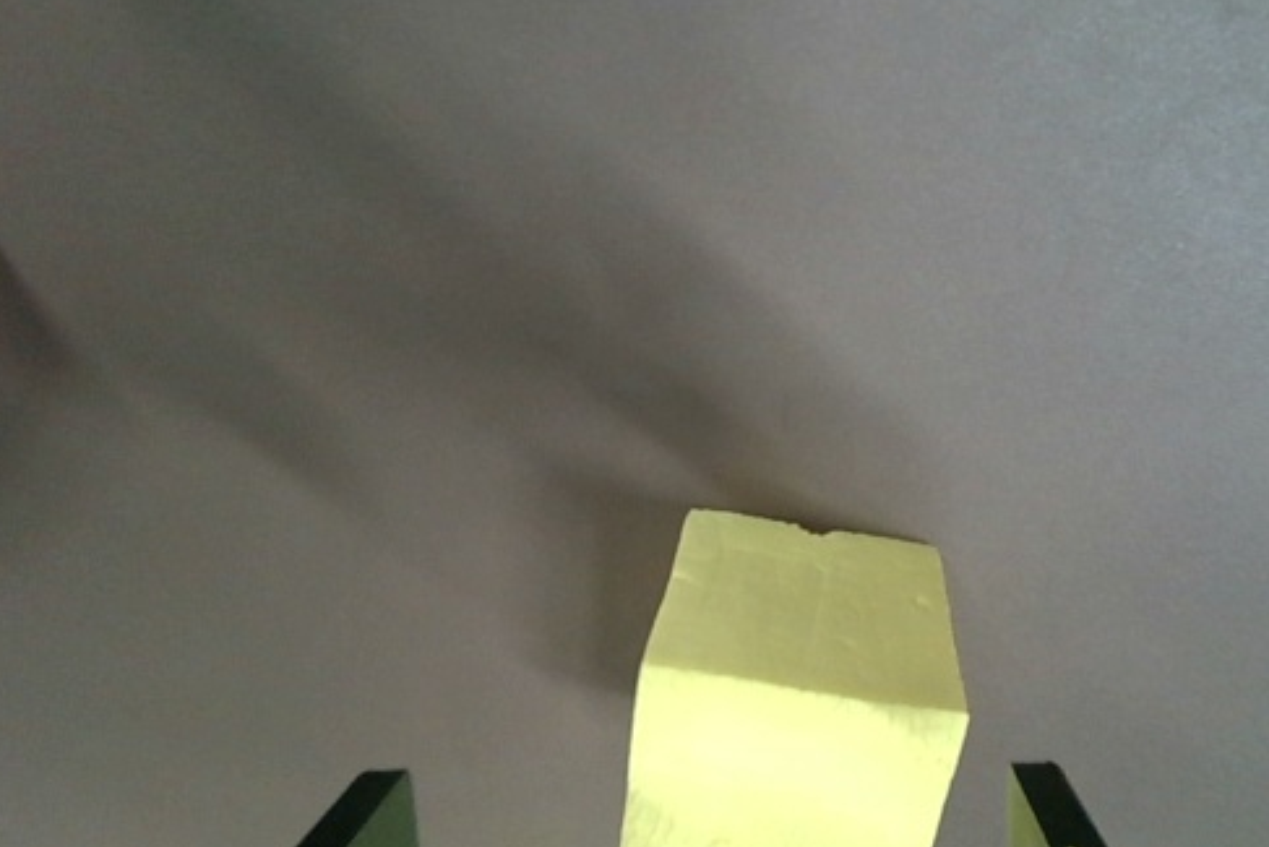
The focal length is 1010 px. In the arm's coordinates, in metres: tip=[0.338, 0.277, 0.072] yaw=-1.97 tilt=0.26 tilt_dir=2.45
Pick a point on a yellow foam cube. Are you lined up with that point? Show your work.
Yellow foam cube: pixel (796, 725)
Going straight down, the gripper lands at: (727, 702)
Offset right in the picture: about 0.013 m
Offset up in the picture: about -0.004 m
Picture right, in the arm's axes = (cos(yaw), sin(yaw)) = (cos(-1.97), sin(-1.97)) = (-0.389, -0.921)
Picture up, in the arm's axes = (-sin(yaw), cos(yaw)) = (0.921, -0.389)
Move = offset right * picture right + offset up * picture up = 0.013 * (-0.389, -0.921) + (-0.004) * (0.921, -0.389) = (-0.009, -0.010) m
New position = tip + move = (0.338, 0.277) + (-0.009, -0.010) = (0.329, 0.267) m
Length of the move = sqrt((-0.009)^2 + (-0.010)^2) = 0.013 m
Lined up (within 0.02 m)? 0.013 < 0.02, so yes
